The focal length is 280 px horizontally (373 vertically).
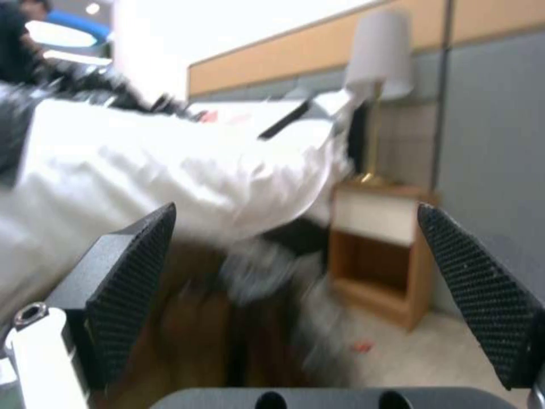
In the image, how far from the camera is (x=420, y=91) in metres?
1.307

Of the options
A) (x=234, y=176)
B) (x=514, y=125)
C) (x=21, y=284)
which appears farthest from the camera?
(x=514, y=125)

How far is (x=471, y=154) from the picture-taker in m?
1.180

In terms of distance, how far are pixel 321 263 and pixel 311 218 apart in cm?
19.2

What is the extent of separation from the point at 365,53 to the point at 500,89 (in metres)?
0.540

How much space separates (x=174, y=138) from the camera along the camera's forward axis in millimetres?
680

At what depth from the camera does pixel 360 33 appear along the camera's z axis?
1.222 metres

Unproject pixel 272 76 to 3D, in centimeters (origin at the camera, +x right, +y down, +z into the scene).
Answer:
(-0.3, -66.8, 193.5)

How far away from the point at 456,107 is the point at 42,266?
4.840 ft

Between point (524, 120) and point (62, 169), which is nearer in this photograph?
point (62, 169)

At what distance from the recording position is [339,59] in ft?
5.157

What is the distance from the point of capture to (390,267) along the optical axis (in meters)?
1.430

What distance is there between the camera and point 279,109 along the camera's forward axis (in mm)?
1185

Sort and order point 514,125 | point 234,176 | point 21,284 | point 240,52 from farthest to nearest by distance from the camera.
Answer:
point 240,52
point 514,125
point 234,176
point 21,284

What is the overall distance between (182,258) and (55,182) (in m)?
0.310

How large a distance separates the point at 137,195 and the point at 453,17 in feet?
4.499

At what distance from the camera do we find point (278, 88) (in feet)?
6.225

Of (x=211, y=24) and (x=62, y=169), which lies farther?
(x=211, y=24)

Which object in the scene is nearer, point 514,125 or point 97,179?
point 97,179

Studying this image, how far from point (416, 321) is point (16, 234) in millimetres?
1302

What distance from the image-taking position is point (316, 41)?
65.71 inches

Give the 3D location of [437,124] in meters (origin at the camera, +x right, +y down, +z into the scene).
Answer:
(0.760, -0.277, 1.268)

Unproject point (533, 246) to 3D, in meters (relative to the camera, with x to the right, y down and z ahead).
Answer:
(1.009, 0.123, 1.059)
